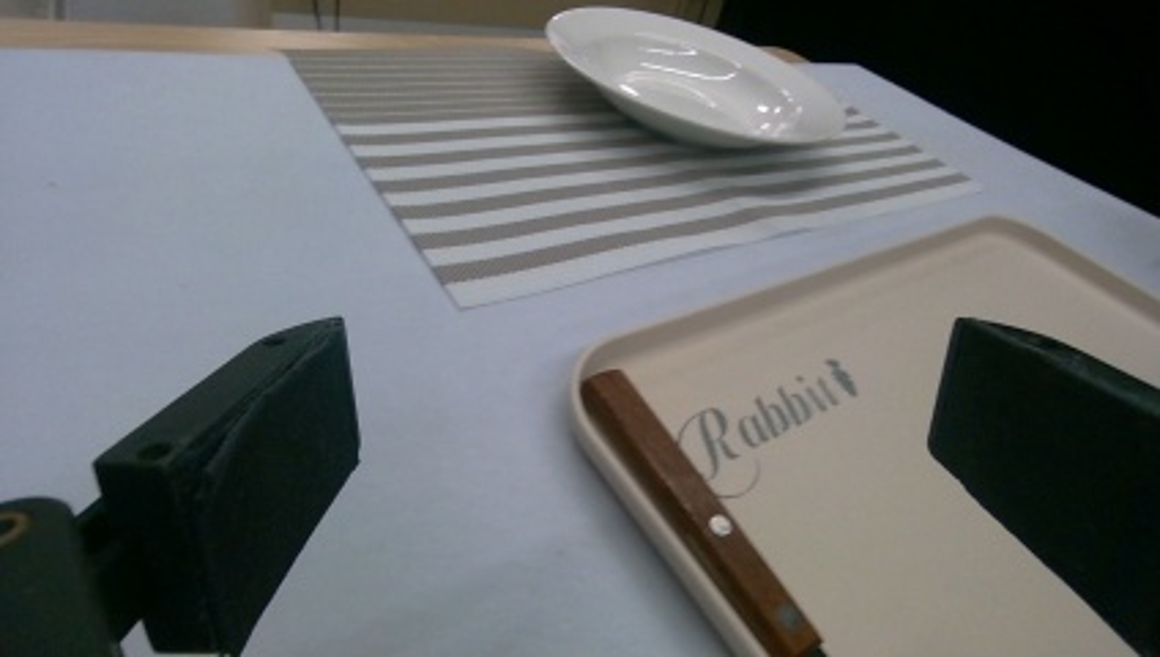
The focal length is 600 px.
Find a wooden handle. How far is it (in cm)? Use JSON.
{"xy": [679, 491], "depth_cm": 17.0}
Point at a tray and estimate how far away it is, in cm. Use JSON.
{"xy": [912, 581], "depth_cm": 18.1}
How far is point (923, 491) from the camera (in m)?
0.209
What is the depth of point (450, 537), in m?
0.160
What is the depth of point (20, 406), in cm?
16.0
